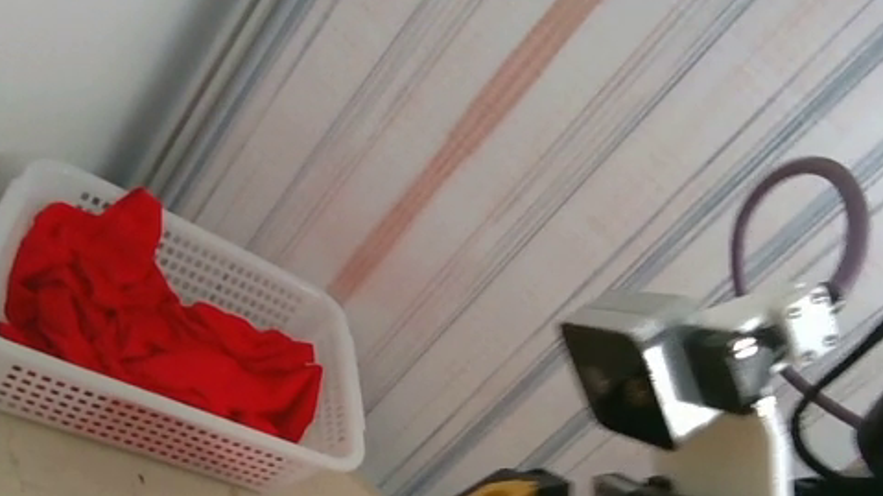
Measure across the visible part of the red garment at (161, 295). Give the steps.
Real size ≈ 28.4 cm
Edges: (21, 245), (311, 349)
Size in pixels = √((311 - 21)² + (349 - 245)²) = 308 px
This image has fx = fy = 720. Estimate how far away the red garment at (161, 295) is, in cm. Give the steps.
Depth = focal length × real size / size in pixels = 720 × 28.4 / 308 = 66.4 cm
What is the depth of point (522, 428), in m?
0.816
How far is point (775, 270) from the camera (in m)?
0.689
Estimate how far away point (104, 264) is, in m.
0.668
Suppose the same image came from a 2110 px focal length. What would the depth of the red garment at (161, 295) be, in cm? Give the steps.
Depth = focal length × real size / size in pixels = 2110 × 28.4 / 308 = 194.6 cm
